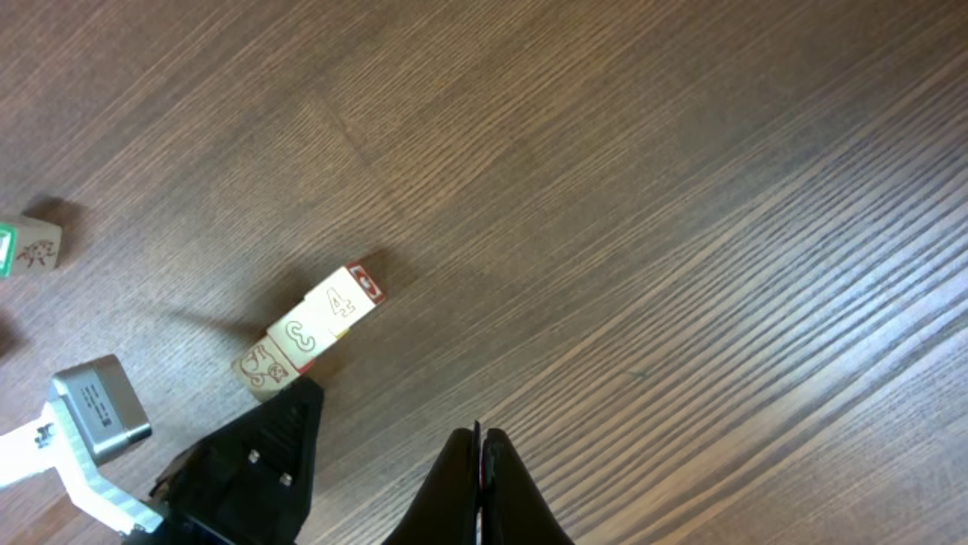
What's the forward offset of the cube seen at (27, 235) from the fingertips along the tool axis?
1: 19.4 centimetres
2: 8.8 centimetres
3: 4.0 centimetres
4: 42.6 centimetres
1: 19.4 centimetres
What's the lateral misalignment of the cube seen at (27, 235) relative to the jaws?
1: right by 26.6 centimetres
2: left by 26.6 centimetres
2: left by 26.6 centimetres
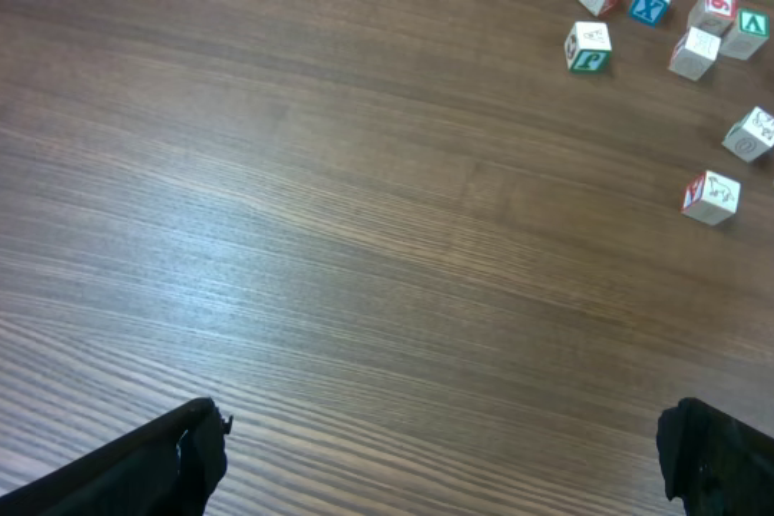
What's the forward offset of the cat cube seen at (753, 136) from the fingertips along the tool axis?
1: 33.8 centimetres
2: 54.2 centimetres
1: 33.8 centimetres
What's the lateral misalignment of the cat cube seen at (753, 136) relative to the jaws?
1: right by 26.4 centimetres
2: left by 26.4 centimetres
1: right by 26.4 centimetres
